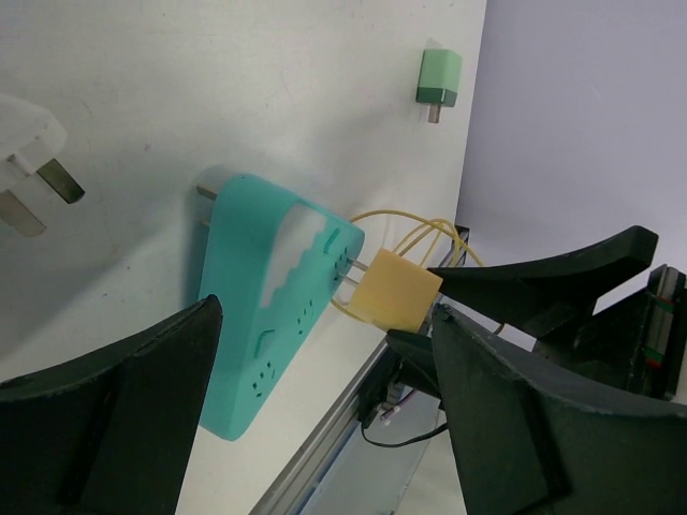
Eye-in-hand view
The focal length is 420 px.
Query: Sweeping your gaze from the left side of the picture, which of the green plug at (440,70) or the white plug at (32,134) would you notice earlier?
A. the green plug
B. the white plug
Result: B. the white plug
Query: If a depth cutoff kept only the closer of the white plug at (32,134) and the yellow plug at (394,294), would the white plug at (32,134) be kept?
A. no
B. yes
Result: B. yes
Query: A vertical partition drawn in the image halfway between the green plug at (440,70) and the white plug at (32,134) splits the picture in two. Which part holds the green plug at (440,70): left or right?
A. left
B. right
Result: B. right
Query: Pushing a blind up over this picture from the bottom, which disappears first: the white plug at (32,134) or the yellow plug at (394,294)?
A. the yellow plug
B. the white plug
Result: A. the yellow plug
